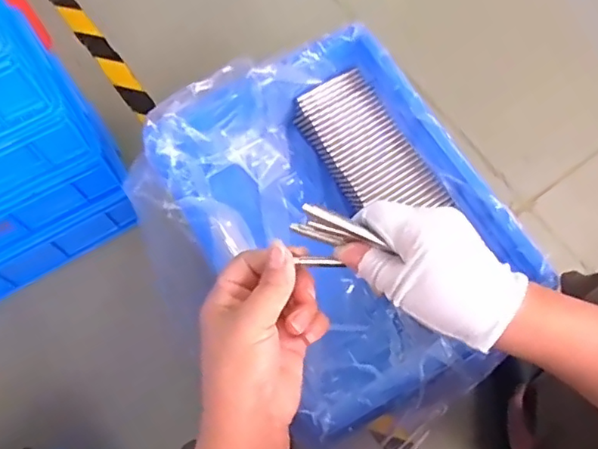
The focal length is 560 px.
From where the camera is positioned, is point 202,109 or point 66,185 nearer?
point 202,109

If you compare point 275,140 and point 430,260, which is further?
point 275,140

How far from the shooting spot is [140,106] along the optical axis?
3.486 feet

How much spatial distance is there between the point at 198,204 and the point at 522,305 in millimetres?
389

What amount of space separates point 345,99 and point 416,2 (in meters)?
1.086

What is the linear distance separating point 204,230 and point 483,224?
31.2 cm

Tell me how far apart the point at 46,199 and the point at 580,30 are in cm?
121.4

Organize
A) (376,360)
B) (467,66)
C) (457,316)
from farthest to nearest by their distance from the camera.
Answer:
1. (467,66)
2. (376,360)
3. (457,316)

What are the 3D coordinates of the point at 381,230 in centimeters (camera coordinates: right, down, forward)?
(5.3, 0.5, 34.8)

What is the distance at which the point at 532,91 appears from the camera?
1501mm

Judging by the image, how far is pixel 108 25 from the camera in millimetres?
1111

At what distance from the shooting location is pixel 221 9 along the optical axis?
1.038 m

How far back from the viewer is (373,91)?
28.41 inches

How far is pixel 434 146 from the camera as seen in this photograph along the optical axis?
2.119 ft

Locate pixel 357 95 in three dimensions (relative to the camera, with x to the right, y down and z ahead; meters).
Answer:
(0.079, -0.161, 0.726)

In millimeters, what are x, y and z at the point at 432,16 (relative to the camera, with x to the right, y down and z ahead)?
(395, -592, 1643)

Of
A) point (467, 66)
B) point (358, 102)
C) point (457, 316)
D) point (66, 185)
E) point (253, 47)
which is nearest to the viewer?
point (457, 316)

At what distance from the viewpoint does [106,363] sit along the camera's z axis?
0.989 metres

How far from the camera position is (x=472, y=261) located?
34.2cm

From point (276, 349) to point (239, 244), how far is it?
277mm

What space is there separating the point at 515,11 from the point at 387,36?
435 millimetres

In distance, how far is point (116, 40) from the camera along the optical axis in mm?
1108
